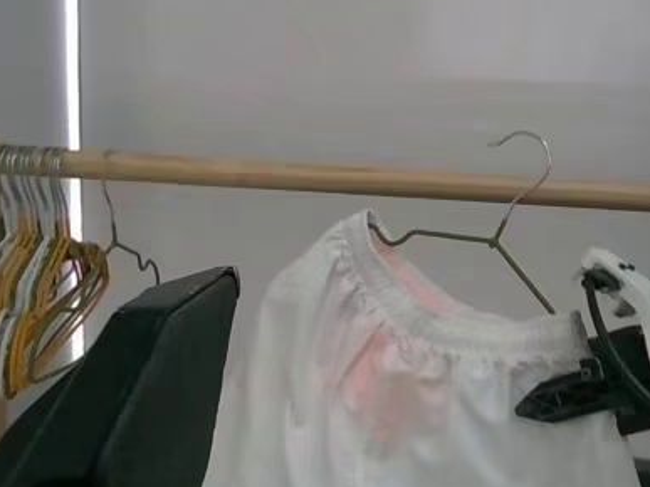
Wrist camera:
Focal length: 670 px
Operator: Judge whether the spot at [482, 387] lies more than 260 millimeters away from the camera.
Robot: Yes.
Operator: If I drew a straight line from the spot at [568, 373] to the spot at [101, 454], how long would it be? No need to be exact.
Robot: Roughly 44 centimeters.
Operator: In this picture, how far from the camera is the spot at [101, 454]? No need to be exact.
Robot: The spot at [101, 454] sits about 6 centimeters away.
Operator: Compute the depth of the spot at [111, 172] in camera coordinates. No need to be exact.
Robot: About 65 centimeters from the camera.
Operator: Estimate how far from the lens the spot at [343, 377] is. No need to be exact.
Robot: I'd estimate 53 centimeters.
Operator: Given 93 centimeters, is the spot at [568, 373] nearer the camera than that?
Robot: Yes.
